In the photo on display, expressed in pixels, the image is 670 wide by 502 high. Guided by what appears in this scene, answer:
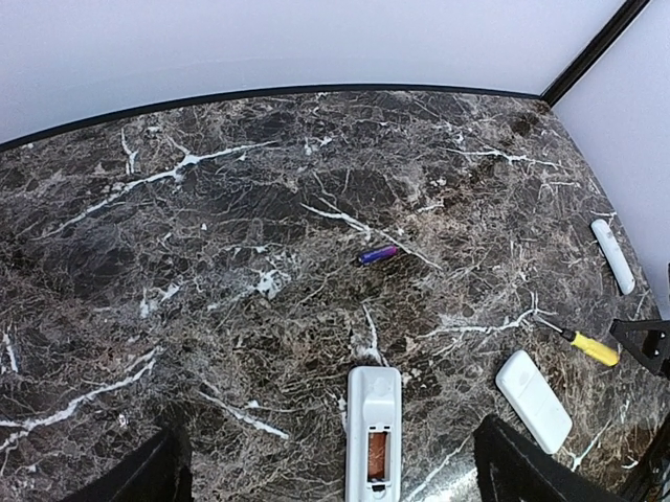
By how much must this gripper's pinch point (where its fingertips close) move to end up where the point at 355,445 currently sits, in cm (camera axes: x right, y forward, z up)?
(2.3, 18.3, -10.9)

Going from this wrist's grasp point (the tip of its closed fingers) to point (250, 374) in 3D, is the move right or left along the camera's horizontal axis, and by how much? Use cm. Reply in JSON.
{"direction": "left", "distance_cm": 6.7}

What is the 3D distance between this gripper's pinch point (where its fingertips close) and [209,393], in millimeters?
222

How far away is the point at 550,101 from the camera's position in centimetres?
70.0

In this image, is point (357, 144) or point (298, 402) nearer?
point (298, 402)

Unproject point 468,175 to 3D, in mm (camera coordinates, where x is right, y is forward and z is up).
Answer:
(199, 468, 108)

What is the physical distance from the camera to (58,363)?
24.8cm

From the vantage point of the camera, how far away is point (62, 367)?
0.813ft

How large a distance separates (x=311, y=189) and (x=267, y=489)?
0.988 ft

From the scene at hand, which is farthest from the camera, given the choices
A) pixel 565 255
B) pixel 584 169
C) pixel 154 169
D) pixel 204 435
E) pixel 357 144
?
pixel 584 169

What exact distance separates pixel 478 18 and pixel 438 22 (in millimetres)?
80

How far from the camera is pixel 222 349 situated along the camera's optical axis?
0.297 metres

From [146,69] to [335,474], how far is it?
18.62 inches

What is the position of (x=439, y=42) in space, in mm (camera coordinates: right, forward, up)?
(176, 474, 326)

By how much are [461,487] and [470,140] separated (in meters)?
0.469

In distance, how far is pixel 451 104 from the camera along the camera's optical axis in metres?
0.532

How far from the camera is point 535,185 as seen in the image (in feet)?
1.669

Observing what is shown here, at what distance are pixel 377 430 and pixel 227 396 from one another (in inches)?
5.16

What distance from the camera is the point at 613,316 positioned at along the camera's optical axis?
448 mm

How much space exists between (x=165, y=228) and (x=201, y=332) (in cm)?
10.8

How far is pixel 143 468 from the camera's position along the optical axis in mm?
65

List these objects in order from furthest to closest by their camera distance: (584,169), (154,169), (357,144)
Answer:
(584,169)
(357,144)
(154,169)

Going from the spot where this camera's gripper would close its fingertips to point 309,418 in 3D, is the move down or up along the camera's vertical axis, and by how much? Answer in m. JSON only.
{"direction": "down", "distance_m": 0.091}

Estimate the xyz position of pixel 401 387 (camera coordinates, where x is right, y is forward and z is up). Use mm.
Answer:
(72, 323, -129)

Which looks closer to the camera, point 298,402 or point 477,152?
point 298,402

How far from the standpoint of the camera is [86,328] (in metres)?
0.268
